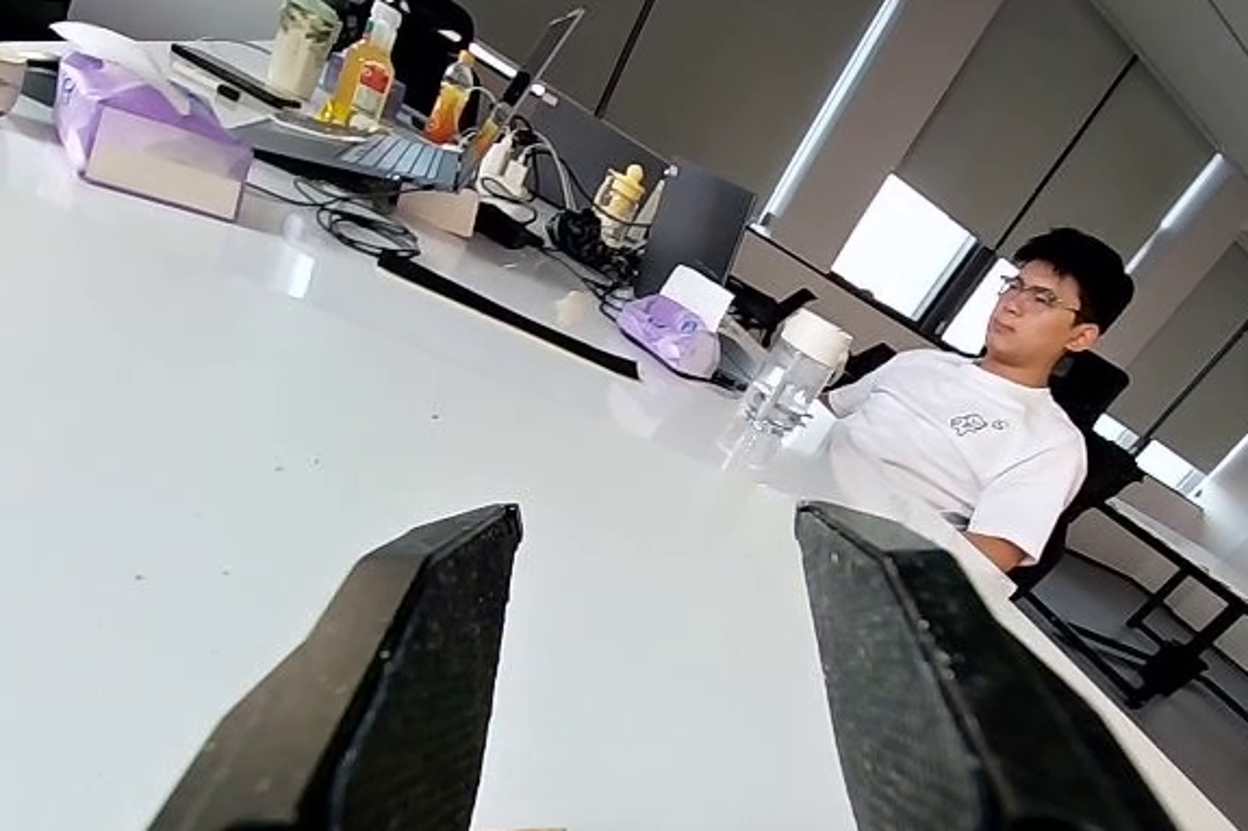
the tissue box aperture needed ... 8 cm
range to the tissue box ... 44 cm
